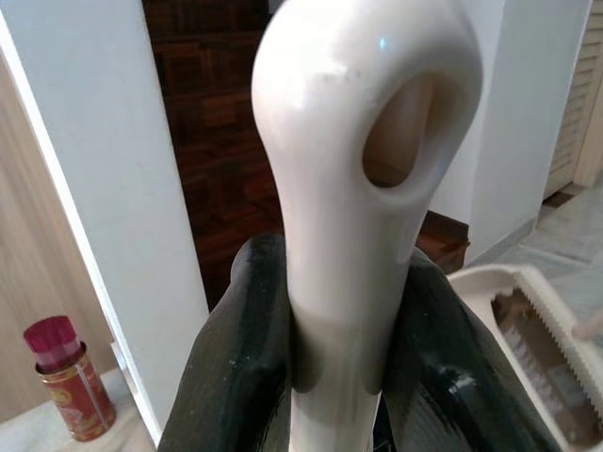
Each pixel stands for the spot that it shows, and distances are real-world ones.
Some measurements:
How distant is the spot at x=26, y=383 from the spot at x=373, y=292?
roughly 121.6 cm
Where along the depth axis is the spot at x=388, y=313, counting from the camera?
6.5 cm or so.
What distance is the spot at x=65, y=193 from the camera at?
Maybe 52.3 cm.
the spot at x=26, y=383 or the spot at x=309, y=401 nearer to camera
The spot at x=309, y=401 is nearer.
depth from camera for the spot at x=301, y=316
6.7 cm from the camera.
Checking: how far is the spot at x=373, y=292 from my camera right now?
6.2 cm, roughly.
